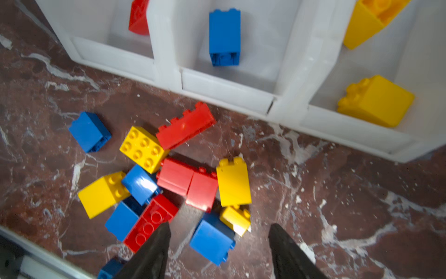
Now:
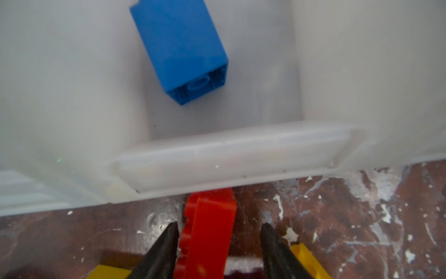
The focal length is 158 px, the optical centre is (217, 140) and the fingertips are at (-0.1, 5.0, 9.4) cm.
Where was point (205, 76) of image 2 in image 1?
[228, 54]
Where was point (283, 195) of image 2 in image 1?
[245, 136]
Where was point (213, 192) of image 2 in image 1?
[209, 105]
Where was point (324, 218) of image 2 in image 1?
[261, 158]
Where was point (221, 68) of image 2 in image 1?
[236, 53]
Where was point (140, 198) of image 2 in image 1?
[181, 93]
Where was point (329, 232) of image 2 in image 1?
[261, 166]
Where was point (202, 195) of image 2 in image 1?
[207, 104]
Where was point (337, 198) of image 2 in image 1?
[272, 150]
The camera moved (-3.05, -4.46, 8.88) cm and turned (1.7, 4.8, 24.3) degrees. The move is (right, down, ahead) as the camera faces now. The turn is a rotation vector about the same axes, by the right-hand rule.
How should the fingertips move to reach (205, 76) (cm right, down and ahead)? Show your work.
Match in image 1: (228, 54)
Lens distortion: small, but non-square pixels can throw off triangulation
Depth ≈ 7.5 cm
Right of the camera = (x - centre x) × depth / focal length = (205 - 217) × 7.5 / 158 = -0.6 cm
Down from the camera = (y - centre y) × depth / focal length = (76 - 140) × 7.5 / 158 = -3.0 cm
From the fingertips = (right, down, depth) - fingertips = (-0.6, -3.0, 7.5) - (-0.1, 5.0, 9.4) = (-0.5, -8.0, -1.9) cm
Between the fingers? no
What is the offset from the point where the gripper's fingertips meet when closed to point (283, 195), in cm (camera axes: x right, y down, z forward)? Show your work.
Match in image 1: (245, 136)
Lens distortion: small
With the camera's turn undone = (245, 136) rotated by (-1.7, -4.8, -24.3) degrees = (229, 132)
Parallax in y = 132 - 195 = -63 px
Pixels from centre = 132 - 140 = -8 px
Depth = (focal length × move down - pixels from centre × move ahead) / parallax = (158 × (-4.46) - (-8) × 8.88) / (-63) = (-704.68 - (-71.04)) / (-63) = -633.64 / (-63) = 10.1 cm
Right of the camera ≈ 4.3 cm
Down from the camera ≈ 3.3 cm
From the fingertips = (right, down, depth) - fingertips = (4.3, 3.3, 10.1) - (-0.1, 5.0, 9.4) = (4.4, -1.7, 0.7) cm
Between the fingers? maybe
